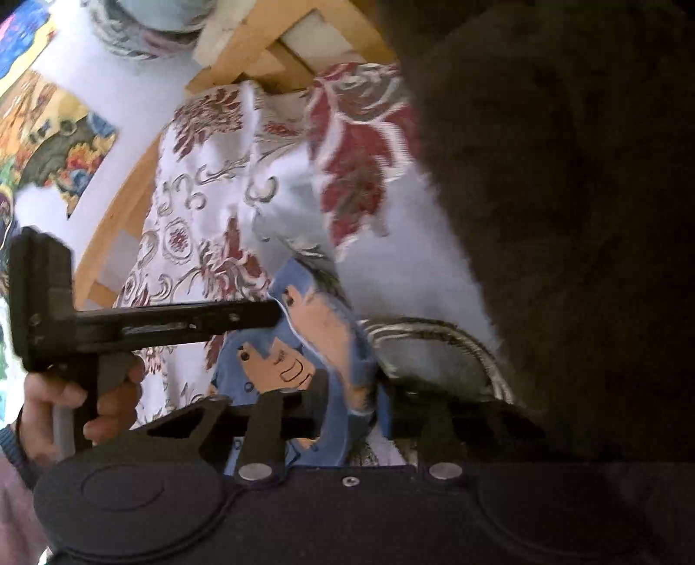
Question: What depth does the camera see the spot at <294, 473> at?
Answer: 55 millimetres

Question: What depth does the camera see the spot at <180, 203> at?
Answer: 426 millimetres

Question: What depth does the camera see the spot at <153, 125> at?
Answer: 594 millimetres

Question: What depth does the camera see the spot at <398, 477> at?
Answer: 54 millimetres

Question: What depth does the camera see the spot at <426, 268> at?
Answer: 94 millimetres

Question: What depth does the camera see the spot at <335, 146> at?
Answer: 111 millimetres

